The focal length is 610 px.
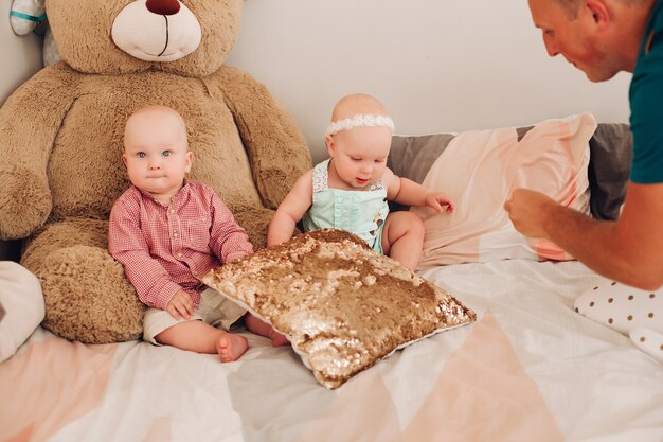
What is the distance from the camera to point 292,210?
1546 mm

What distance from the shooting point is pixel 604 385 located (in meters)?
1.02

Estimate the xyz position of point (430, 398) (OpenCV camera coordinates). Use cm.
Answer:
(16, 29, 102)

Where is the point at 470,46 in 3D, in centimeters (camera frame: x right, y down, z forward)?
(41, -51, 179)

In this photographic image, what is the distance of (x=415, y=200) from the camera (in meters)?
1.65

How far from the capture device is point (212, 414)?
987 mm

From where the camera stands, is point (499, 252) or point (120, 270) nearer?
point (120, 270)

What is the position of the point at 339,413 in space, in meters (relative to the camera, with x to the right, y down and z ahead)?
(0.01, 0.31, 0.99)

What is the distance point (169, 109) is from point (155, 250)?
1.07ft

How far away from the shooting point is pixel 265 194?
1669mm

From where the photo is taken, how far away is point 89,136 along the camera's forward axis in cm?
154

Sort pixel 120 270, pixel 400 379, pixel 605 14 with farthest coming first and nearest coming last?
pixel 120 270 → pixel 400 379 → pixel 605 14

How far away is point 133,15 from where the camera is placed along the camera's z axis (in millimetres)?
1465

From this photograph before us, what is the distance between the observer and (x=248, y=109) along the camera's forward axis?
67.2 inches

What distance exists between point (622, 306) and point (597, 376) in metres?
0.24

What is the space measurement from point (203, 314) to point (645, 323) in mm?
902

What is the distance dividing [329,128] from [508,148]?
499 mm

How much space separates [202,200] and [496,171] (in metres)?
0.77

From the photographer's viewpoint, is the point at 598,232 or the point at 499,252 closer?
the point at 598,232

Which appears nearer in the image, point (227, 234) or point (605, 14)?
point (605, 14)

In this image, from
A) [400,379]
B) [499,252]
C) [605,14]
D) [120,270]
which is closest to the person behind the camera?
[605,14]

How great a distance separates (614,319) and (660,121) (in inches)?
22.4

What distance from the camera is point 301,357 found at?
3.77 feet
